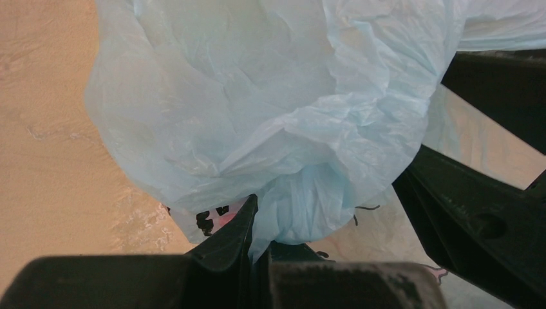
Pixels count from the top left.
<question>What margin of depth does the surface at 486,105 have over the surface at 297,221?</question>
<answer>Around 3.3 centimetres, I think.</answer>
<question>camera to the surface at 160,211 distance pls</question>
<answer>About 28.1 centimetres from the camera.</answer>
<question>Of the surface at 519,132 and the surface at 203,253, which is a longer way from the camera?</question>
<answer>The surface at 519,132.</answer>
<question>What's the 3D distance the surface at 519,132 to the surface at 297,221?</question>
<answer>I get 11.3 centimetres.</answer>
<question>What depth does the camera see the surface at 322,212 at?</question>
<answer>The depth is 9.4 centimetres.</answer>
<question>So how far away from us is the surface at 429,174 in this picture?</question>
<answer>That's 9.3 centimetres.</answer>
